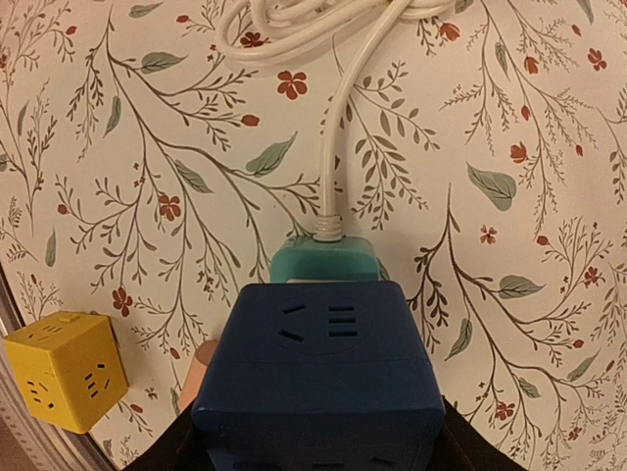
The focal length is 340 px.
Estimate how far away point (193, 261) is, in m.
0.181
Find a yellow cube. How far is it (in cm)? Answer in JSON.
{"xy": [64, 358], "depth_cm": 14.3}
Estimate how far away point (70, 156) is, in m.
0.180
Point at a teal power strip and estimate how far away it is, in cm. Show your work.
Location: (304, 259)
Endpoints: (272, 259), (376, 258)
Span in pixels = √((376 − 272)² + (259 − 258)²) = 104 px
Actual span ≈ 4.6 cm
Distance = focal length × actual span / span in pixels = 340 × 4.6 / 104 = 15.0 cm
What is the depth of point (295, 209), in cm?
17.3
